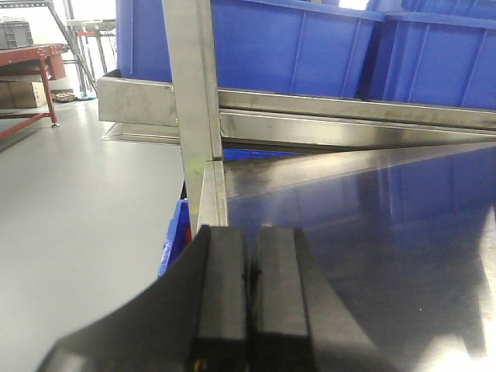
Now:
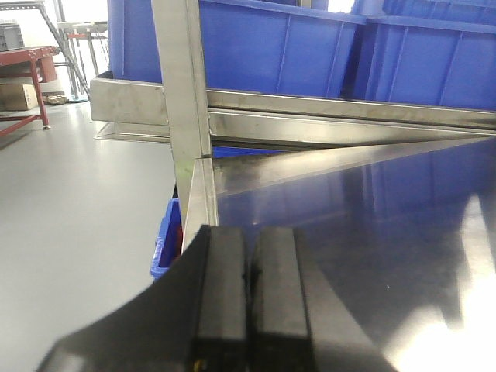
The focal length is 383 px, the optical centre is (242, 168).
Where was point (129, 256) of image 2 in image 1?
[137, 256]
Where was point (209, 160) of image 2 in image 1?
[220, 162]
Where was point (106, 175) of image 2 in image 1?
[114, 174]
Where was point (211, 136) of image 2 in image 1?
[223, 138]
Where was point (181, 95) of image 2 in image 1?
[192, 95]
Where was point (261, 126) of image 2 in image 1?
[274, 128]
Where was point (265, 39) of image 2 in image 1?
[279, 37]
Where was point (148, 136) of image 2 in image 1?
[157, 137]
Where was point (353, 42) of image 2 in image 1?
[371, 40]
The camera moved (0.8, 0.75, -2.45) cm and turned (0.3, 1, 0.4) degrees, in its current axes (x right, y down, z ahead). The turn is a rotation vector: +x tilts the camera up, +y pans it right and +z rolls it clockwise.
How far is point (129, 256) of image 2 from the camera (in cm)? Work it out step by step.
Match in image 1: (137, 256)
Lens distortion: small
Corrected for the turn = (137, 256) rotated by (-0.3, -1, -0.4) degrees = (130, 259)
Shift in y = 259 − 256 = 3 px, too small to triangulate
Depth by eye ≈ 154.5 cm
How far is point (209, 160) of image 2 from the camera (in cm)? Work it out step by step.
Match in image 1: (220, 162)
Lens distortion: small
Corrected for the turn = (220, 162) rotated by (-0.3, -1, -0.4) degrees = (213, 164)
Shift in x = 213 − 209 = 4 px, too small to triangulate
Depth by eye ≈ 60.4 cm
